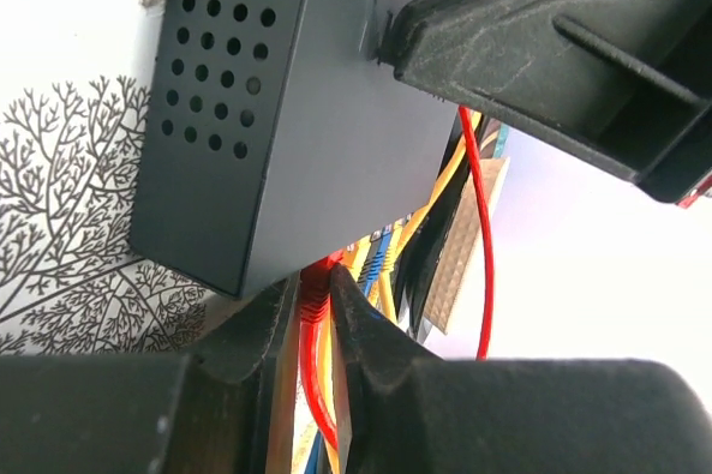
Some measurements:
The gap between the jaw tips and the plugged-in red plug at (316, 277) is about 0.4 inches.
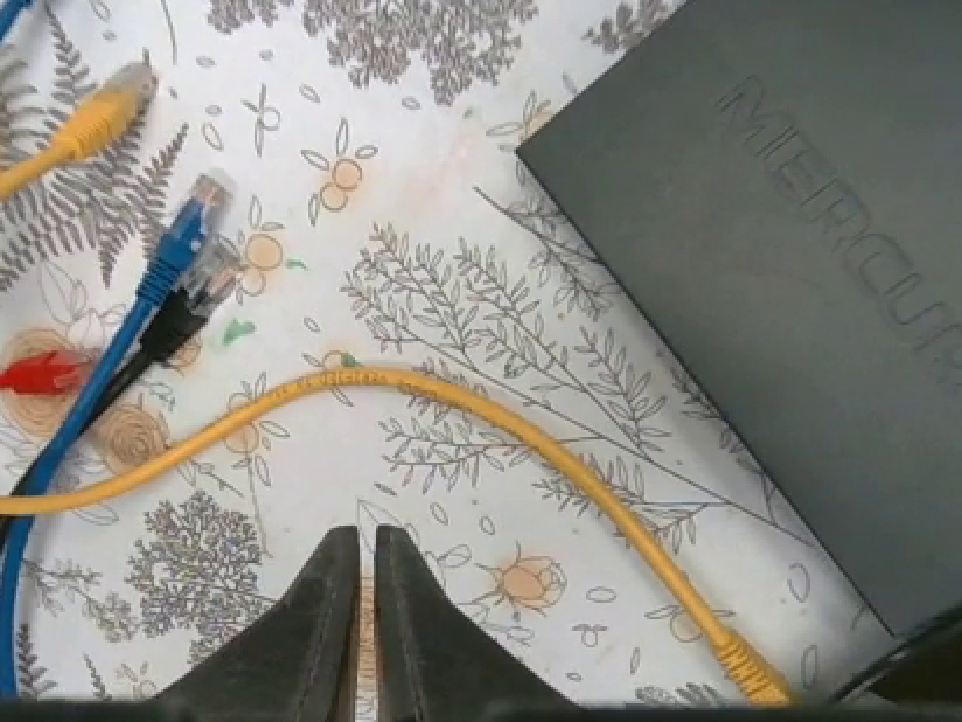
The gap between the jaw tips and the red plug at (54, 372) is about 7.7 inches.
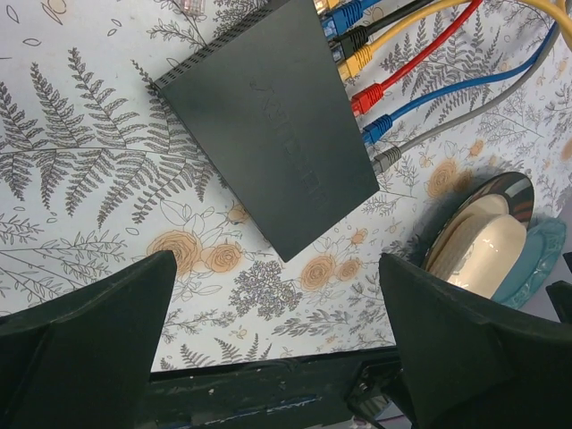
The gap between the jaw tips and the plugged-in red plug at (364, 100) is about 6.2 inches.
